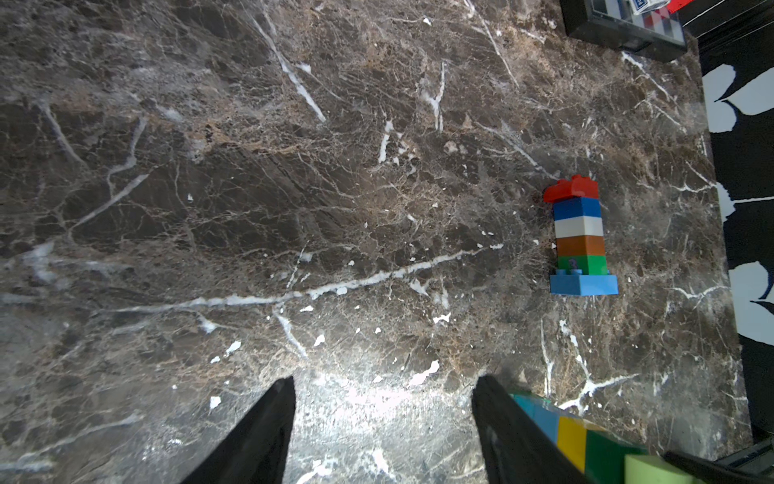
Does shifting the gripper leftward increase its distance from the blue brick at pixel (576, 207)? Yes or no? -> Yes
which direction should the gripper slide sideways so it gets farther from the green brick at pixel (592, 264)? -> Left
